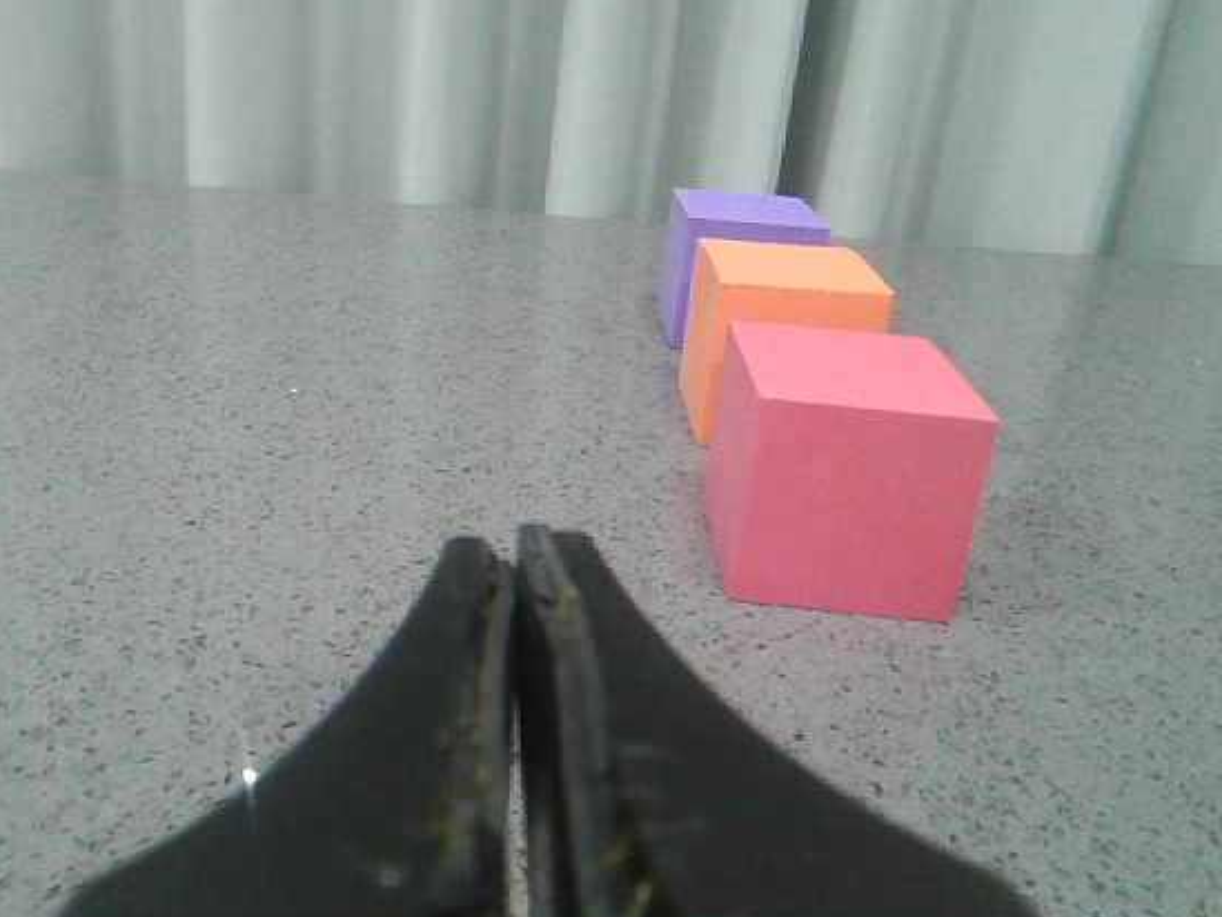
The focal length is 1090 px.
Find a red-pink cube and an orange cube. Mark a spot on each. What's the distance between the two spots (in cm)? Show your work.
Red-pink cube: at (849, 464), depth ≈ 28.1 cm
Orange cube: at (744, 279), depth ≈ 37.5 cm
Gap in the image plane ≈ 5.5 cm
Depth gap = 37.5 − 28.1 = 9.4 cm
Total distance = √(gap in the image plane² + depth gap²) = √(5.5² + 9.4²) = 10.9 cm
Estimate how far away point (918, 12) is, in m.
0.68
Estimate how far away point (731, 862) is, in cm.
6.1
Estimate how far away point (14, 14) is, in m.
0.68
